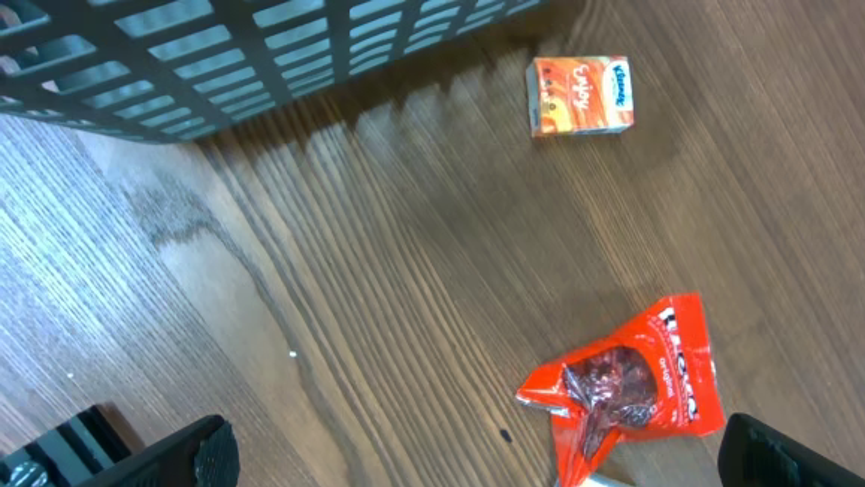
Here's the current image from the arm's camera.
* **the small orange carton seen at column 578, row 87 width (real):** 0.054 m
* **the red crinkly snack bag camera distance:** 0.342 m
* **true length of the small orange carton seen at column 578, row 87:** 0.076 m
